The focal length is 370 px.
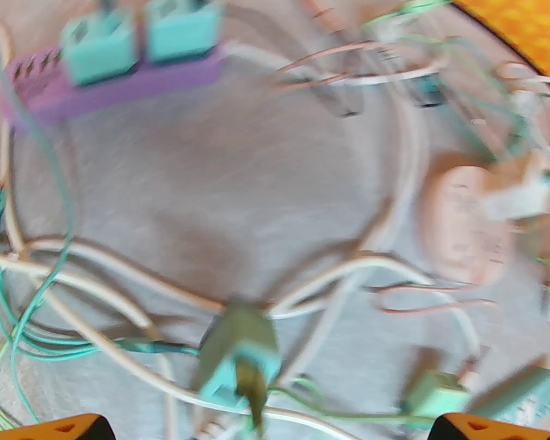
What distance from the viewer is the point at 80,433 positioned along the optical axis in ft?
0.220

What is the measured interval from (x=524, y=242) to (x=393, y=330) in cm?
20.4

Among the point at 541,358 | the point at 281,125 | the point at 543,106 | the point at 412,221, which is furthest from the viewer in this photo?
the point at 543,106

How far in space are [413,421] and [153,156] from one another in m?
0.271

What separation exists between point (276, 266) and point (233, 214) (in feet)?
0.148

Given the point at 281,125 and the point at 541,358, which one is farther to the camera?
the point at 541,358

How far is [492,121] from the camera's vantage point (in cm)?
33.7

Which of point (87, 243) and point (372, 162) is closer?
point (87, 243)

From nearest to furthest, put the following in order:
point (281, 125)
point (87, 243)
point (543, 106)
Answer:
point (87, 243)
point (281, 125)
point (543, 106)

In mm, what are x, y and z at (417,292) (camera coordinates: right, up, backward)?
(116, -57, -275)

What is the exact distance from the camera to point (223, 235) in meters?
0.238

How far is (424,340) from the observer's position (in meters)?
0.272

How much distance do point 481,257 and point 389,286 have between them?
0.278 ft

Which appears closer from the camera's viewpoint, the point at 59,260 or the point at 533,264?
the point at 59,260

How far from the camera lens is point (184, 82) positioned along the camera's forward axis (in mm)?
235

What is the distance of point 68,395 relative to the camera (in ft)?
0.632

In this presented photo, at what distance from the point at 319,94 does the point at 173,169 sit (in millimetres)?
127

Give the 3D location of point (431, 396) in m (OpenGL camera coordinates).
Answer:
(0.118, -0.128, -0.228)

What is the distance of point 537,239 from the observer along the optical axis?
33.8 centimetres

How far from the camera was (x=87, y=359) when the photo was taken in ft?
0.659

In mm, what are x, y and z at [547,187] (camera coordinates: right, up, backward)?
(220, 32, -228)

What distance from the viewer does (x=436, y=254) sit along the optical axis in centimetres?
26.4
